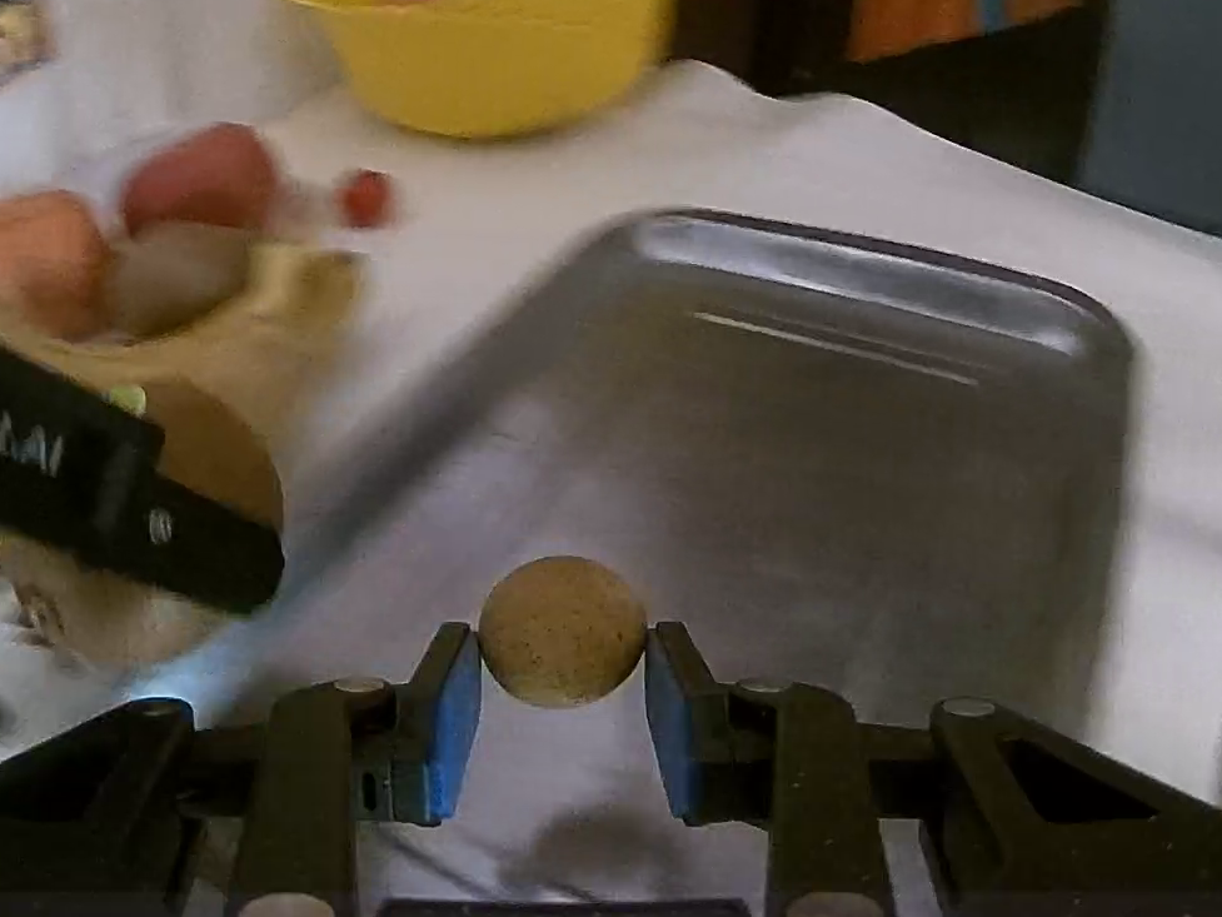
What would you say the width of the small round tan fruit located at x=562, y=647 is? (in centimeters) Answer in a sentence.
The small round tan fruit located at x=562, y=647 is roughly 2.6 cm across.
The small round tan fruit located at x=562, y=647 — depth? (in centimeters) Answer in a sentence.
The distance from the camera to the small round tan fruit located at x=562, y=647 is 14.2 cm.
